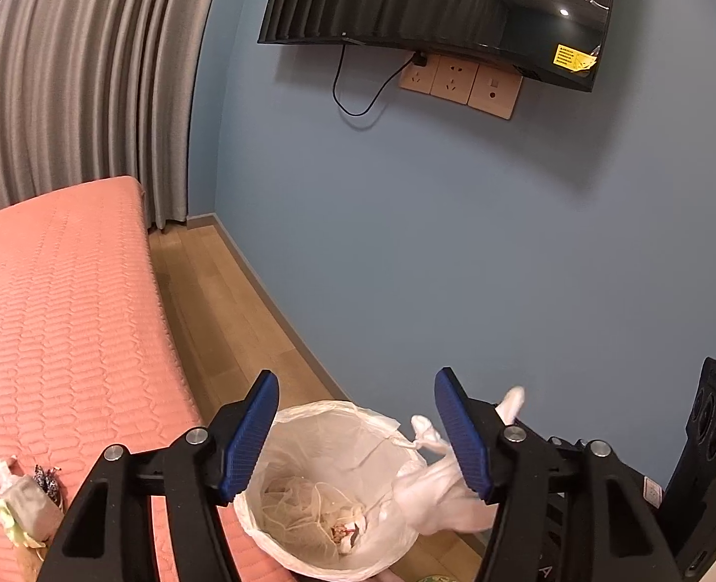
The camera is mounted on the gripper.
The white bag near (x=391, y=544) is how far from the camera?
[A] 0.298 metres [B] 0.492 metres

A

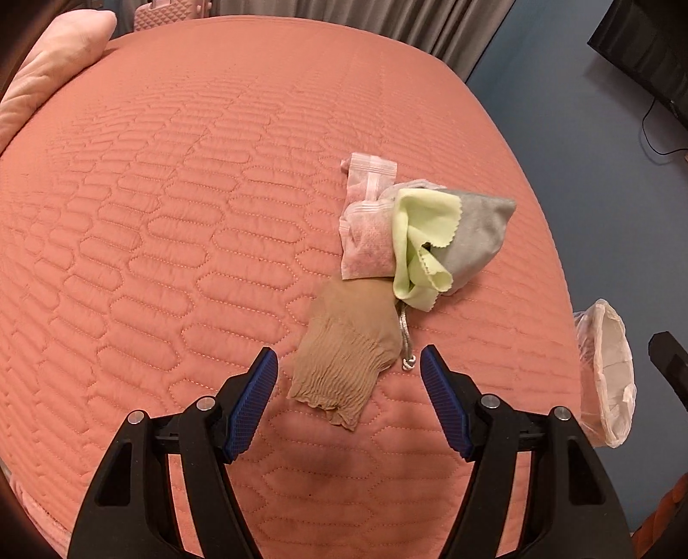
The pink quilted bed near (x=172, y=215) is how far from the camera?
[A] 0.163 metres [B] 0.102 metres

A

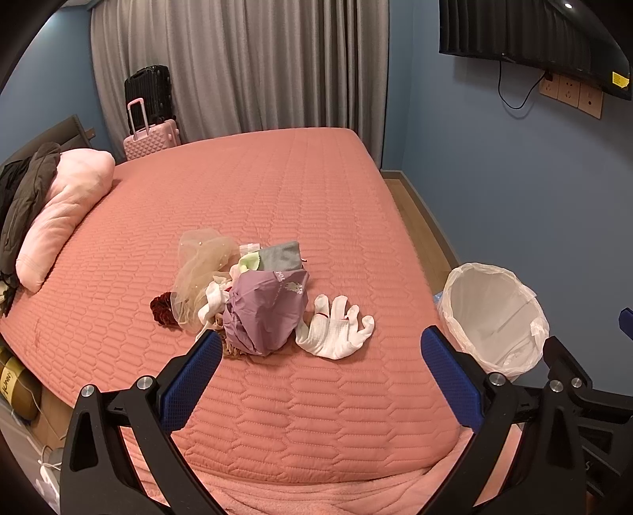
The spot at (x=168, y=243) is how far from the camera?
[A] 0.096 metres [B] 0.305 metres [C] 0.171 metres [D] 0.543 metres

D

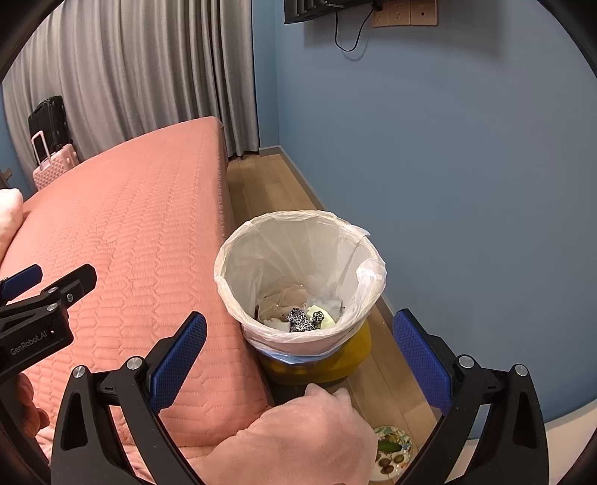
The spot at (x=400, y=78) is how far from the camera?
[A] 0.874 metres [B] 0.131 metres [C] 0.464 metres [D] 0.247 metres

C

